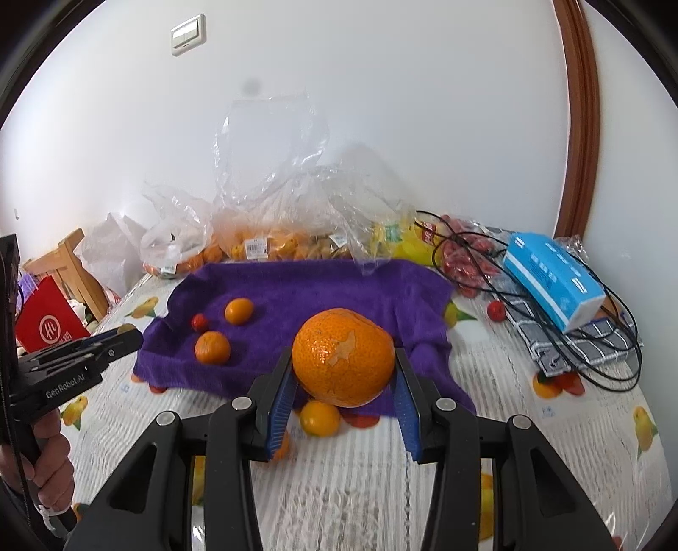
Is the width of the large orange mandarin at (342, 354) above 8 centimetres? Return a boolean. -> False
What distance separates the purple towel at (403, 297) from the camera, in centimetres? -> 33.1 centimetres.
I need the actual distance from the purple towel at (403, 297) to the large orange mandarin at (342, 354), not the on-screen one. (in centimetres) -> 24.6 centimetres.
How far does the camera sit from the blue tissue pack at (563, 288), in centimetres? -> 23.6 centimetres.
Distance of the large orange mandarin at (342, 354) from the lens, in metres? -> 0.098 metres.
